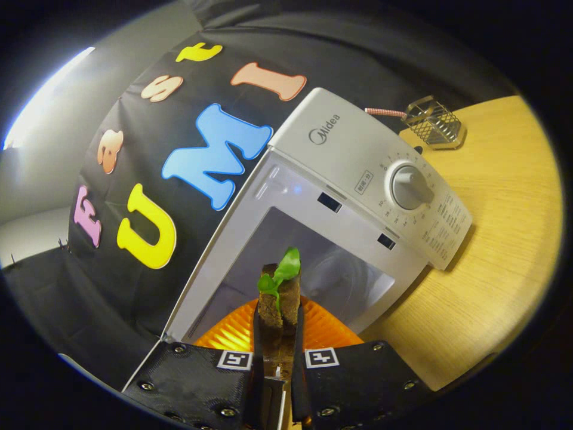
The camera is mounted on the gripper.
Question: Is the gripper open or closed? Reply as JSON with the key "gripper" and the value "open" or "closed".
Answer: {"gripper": "closed"}

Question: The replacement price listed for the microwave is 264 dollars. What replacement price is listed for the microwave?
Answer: The listed replacement price is 264 dollars.

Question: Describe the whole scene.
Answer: A black gripper reaches toward a white Midea microwave on a pale wooden surface, with something green and leafy at its fingertips and an orange ribbed object below. Colourful letters are fixed to a dark cloth behind the microwave. A small metal object with holes in its sides stands on the wooden surface to the right.

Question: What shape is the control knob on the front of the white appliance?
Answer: The control knob is round.

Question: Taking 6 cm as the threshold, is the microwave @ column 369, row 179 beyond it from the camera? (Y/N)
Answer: Y

